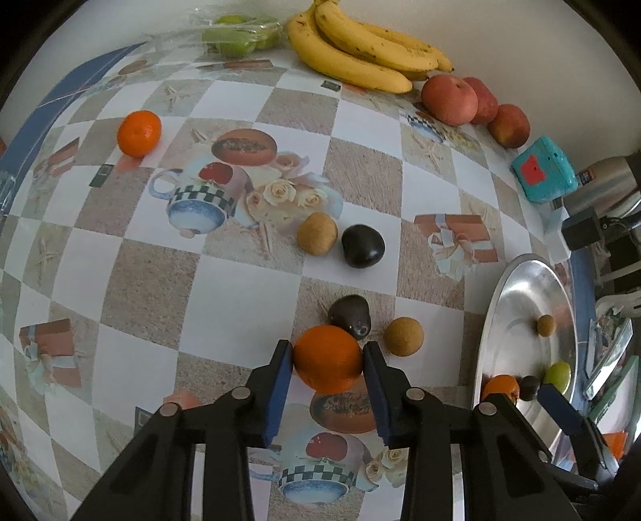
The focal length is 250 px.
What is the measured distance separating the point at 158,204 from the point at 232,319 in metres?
0.10

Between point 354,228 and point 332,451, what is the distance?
0.473 feet

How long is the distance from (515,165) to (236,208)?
388 mm

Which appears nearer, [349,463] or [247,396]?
[247,396]

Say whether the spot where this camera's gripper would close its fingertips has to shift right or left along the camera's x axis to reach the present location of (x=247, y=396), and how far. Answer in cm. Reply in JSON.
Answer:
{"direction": "left", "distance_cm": 2.6}

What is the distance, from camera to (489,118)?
244 mm

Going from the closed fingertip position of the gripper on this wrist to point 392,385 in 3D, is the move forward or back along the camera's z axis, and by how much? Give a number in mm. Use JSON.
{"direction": "back", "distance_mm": 48}

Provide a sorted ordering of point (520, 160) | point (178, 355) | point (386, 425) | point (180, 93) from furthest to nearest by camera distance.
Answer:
point (520, 160), point (180, 93), point (178, 355), point (386, 425)

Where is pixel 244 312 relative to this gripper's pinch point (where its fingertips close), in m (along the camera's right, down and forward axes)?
(-0.048, -0.016, 0.012)

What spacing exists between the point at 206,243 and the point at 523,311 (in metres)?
0.30

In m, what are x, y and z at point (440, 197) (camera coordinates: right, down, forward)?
(0.106, -0.078, 0.199)

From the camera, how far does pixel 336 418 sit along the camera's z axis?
139mm

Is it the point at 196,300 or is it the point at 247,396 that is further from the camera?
the point at 196,300

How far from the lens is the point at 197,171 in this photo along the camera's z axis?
154 millimetres

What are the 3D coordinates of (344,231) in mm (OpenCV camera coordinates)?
(13, -33, 155)

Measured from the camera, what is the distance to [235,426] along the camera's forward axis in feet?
0.20

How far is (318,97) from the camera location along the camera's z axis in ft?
0.64

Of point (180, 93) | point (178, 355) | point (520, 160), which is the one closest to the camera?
point (178, 355)

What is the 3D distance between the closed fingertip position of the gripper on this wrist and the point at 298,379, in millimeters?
30

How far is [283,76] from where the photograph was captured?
0.20 m

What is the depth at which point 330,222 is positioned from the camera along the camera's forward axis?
0.479 feet

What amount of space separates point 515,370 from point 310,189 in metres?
0.26

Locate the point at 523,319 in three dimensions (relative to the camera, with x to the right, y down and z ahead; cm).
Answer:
(21.4, 4.0, 19.9)

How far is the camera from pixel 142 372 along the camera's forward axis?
0.12 metres

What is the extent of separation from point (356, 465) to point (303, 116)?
0.920ft

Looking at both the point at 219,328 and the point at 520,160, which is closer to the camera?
the point at 219,328

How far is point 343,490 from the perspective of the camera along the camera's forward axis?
0.411 feet
